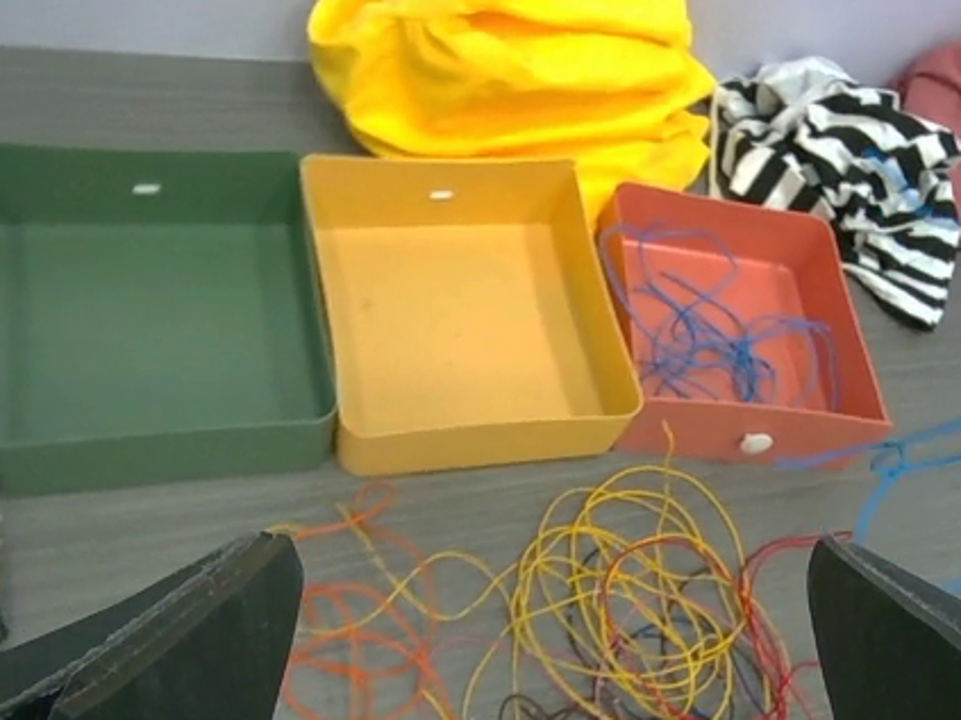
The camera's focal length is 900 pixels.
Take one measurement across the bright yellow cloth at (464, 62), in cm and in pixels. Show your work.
Physical size ~ 28.3 cm
Edge pixels: (309, 29), (687, 111)
Apparent size = sqrt((687 - 309)**2 + (111 - 29)**2) = 387 px
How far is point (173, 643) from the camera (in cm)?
10.2
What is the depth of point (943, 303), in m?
0.76
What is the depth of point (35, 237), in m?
0.55
